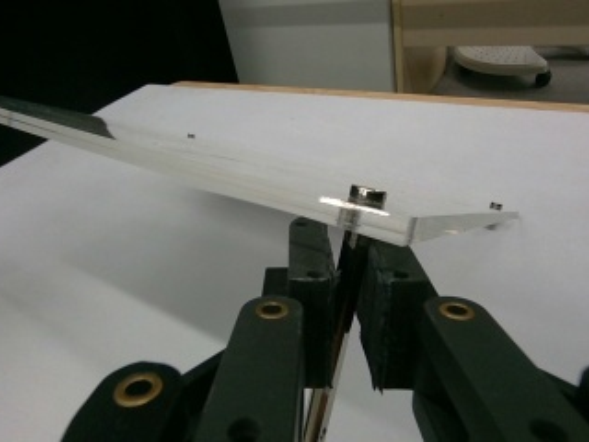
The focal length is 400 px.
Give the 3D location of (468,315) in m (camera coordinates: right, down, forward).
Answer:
(0.030, 0.016, 0.067)

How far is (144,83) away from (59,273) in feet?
3.381

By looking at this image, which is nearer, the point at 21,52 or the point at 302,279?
the point at 302,279

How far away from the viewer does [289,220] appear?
0.312 m

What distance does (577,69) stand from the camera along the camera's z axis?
1.581 m

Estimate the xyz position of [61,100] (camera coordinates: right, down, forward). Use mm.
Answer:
(-596, -309, 1035)

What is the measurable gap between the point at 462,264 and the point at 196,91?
0.477 metres

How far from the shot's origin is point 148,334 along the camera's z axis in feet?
0.833

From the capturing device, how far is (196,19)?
1.287 m

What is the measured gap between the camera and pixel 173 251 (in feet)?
1.023

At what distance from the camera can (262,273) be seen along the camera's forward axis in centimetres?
27.4

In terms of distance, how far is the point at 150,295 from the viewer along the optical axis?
0.281 m

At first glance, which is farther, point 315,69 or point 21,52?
point 315,69

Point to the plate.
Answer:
(265,166)

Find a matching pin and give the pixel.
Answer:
(363, 194)

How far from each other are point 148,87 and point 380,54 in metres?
0.993

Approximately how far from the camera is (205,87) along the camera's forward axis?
0.598m

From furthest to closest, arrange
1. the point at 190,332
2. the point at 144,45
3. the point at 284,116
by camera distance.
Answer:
the point at 144,45 → the point at 284,116 → the point at 190,332

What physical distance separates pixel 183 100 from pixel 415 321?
1.832 feet
